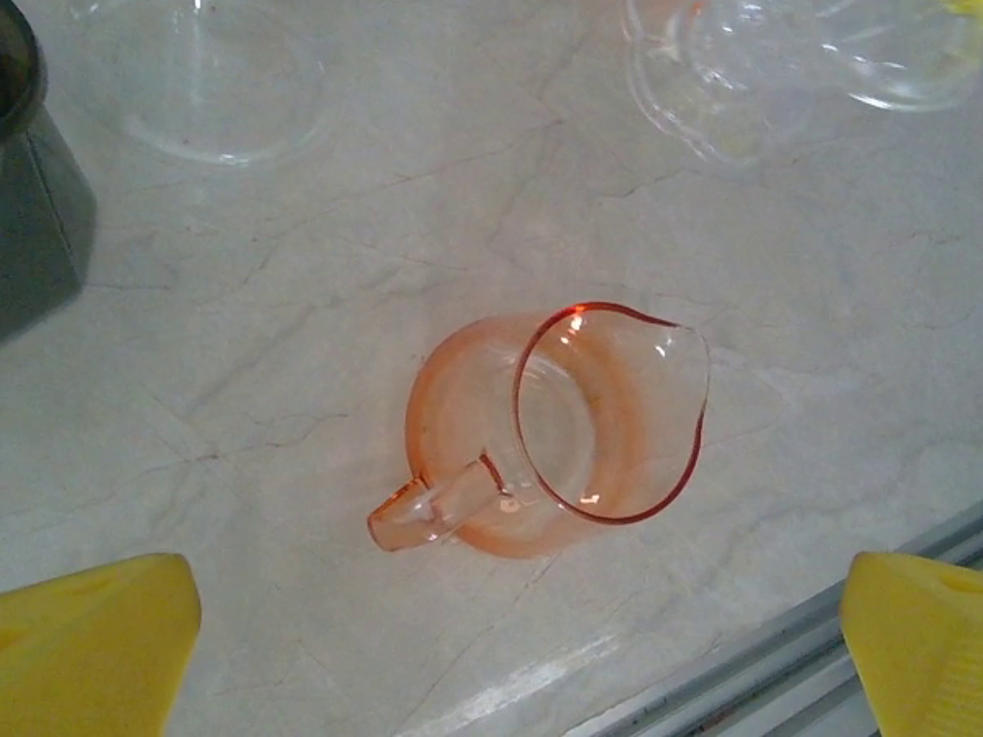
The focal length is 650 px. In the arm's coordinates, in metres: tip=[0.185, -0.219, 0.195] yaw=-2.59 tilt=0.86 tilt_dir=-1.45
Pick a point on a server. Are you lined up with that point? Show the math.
Server: at (558, 425)
Going straight down, the gripper lands at: (315, 565)
Error right in the image ≈ 0.105 m
Error up in the image ≈ 0.061 m
Image right, in the arm's axes = (cos(yaw), sin(yaw)) = (cos(-2.59), sin(-2.59)) = (-0.852, -0.524)
Image up, in the arm's axes = (-sin(yaw), cos(yaw)) = (0.524, -0.852)
Move = error right · image right + error up · image up = 0.105 · (-0.852, -0.524) + 0.061 · (0.524, -0.852) = (-0.057, -0.107) m
Goal = tip + move = (0.185, -0.219) + (-0.057, -0.107) = (0.128, -0.326) m
Length of the move = √((-0.057)² + (-0.107)²) = 0.121 m
Lined up (within 0.02 m)? 0.121 ≥ 0.02, so no
